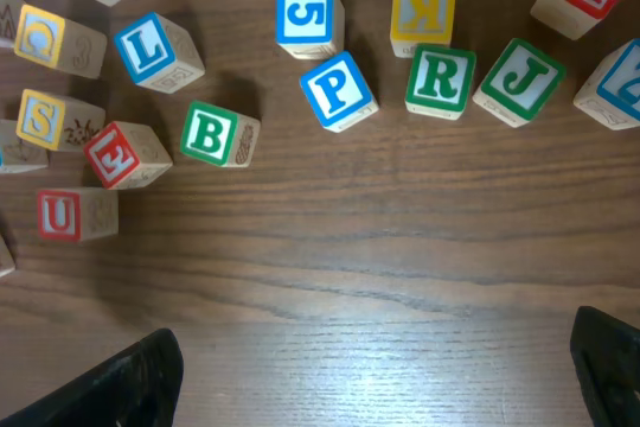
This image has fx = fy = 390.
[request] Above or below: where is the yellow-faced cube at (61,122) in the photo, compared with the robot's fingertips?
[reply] above
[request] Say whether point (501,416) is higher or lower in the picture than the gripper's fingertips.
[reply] lower
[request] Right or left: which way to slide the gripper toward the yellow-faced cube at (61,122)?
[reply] left
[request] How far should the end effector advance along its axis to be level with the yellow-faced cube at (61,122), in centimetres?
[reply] 15.4 centimetres
